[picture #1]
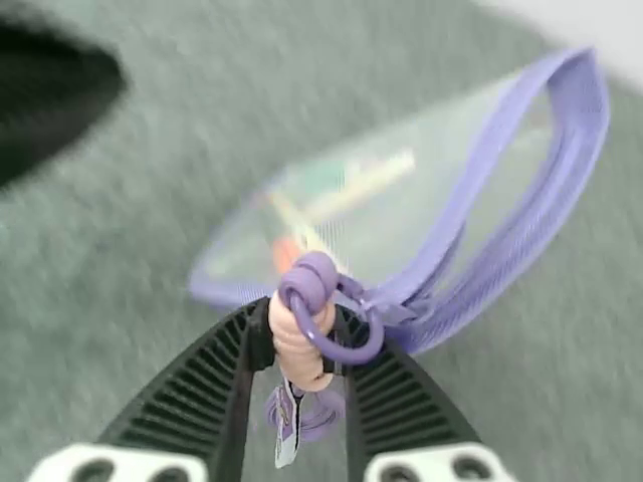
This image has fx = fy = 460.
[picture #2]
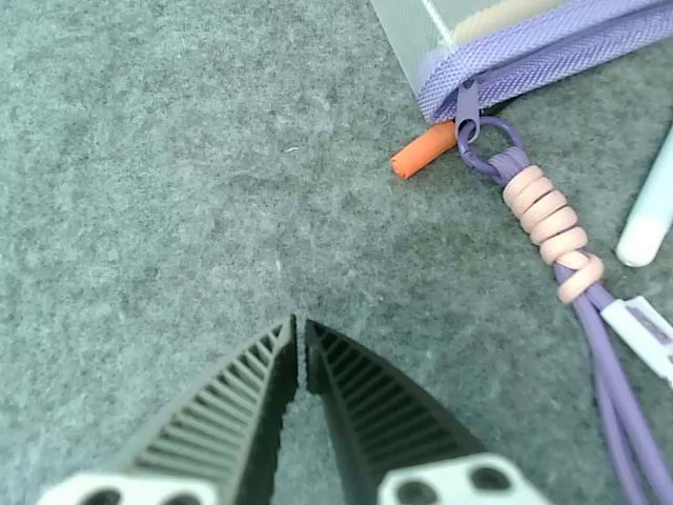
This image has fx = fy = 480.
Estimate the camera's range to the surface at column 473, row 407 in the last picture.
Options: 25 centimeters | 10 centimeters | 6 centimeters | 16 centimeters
16 centimeters
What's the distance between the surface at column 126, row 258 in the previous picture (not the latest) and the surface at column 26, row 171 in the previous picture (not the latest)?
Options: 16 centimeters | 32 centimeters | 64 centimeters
16 centimeters
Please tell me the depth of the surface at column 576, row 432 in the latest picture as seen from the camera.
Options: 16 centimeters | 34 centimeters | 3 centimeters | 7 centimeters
16 centimeters
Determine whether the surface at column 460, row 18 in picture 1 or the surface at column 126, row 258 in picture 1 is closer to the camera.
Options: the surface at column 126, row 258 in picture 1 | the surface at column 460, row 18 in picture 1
the surface at column 126, row 258 in picture 1
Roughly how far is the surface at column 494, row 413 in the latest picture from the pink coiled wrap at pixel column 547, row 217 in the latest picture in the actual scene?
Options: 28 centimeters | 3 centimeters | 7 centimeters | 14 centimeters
7 centimeters
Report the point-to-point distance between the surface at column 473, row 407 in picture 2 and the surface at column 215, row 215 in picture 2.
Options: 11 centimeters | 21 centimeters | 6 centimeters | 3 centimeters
11 centimeters
